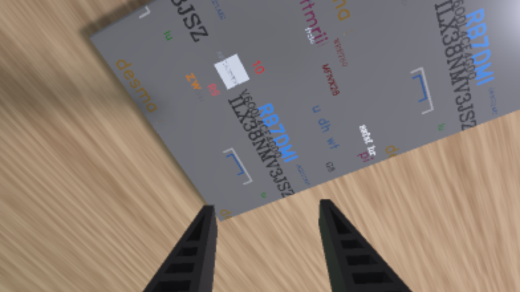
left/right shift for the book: Right by 4.1cm.
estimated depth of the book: 17.1cm.
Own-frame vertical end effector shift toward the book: Up.
